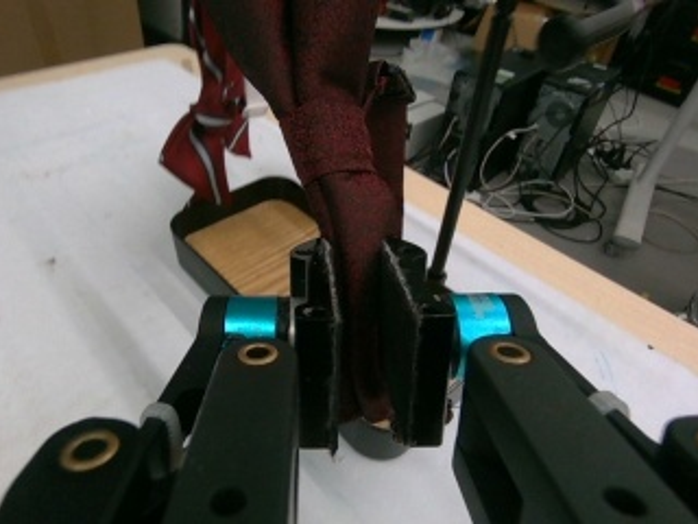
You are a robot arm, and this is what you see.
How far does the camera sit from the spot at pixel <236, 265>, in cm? Somewhere near 30 cm.
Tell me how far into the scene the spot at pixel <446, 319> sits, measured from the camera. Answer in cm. Depth: 7 cm.
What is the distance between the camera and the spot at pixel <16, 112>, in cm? The camera is 45 cm from the spot at pixel <16, 112>.
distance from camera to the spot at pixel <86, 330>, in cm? It's 26 cm away.
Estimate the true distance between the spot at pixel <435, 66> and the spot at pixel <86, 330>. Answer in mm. Roughly 2502 mm in a straight line.
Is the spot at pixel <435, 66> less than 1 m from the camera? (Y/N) N
